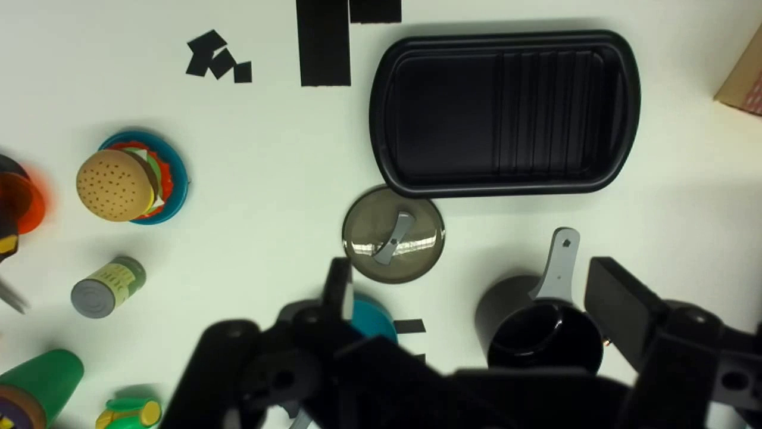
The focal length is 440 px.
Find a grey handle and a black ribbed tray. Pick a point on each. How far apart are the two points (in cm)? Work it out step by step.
Grey handle: at (403, 224), depth ≈ 46.9 cm
Black ribbed tray: at (506, 109), depth ≈ 43.5 cm
Gap across the image ≈ 15.3 cm
Depth gap = 46.9 − 43.5 = 3.4 cm
Total distance = √(gap across the image² + depth gap²) = √(15.3² + 3.4²) = 15.7 cm
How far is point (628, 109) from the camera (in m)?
0.41
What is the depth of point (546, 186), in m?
0.43
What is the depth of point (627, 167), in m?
0.46
